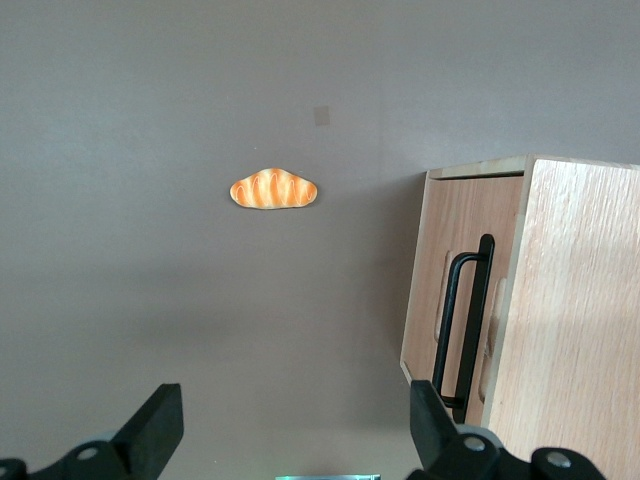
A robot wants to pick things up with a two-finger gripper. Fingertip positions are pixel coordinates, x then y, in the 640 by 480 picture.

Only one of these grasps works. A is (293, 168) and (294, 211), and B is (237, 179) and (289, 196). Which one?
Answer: A

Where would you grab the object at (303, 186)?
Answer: [[272, 163], [277, 214]]

